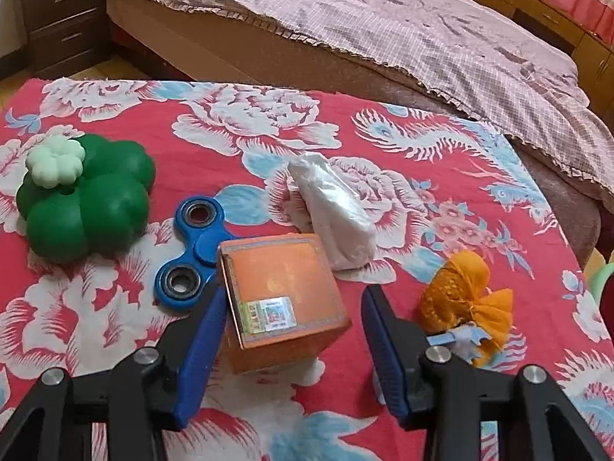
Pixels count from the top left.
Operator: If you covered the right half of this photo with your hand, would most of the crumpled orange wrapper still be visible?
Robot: no
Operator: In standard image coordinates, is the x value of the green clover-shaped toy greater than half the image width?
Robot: no
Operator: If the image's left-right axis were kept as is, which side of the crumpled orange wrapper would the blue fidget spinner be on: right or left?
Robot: left
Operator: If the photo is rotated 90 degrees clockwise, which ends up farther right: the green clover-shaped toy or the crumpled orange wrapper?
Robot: the green clover-shaped toy
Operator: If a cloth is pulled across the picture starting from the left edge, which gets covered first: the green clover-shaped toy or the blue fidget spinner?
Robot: the green clover-shaped toy
